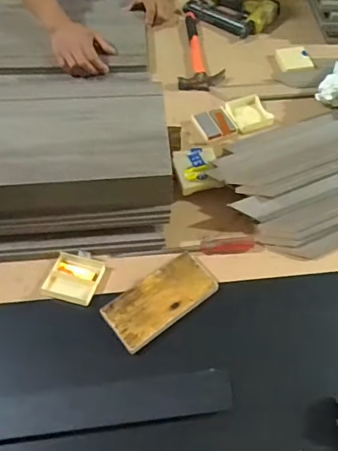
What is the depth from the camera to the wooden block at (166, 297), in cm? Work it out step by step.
Edge pixels: (114, 333), (204, 265)
Real size parallel to the image plane ≈ 15.8 cm
Apparent size = √((204 - 114)² + (333 - 265)²) = 113 px
Focal length ≈ 440 px
Depth = focal length × real size / apparent size = 440 × 15.8 / 113 = 61.5 cm
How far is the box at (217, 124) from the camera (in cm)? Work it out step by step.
Edge pixels: (191, 117), (236, 131)
Real size parallel to the image plane ≈ 8.9 cm
Apparent size = √((236 - 191)² + (131 - 117)²) = 47 px
Depth = focal length × real size / apparent size = 440 × 8.9 / 47 = 83.3 cm
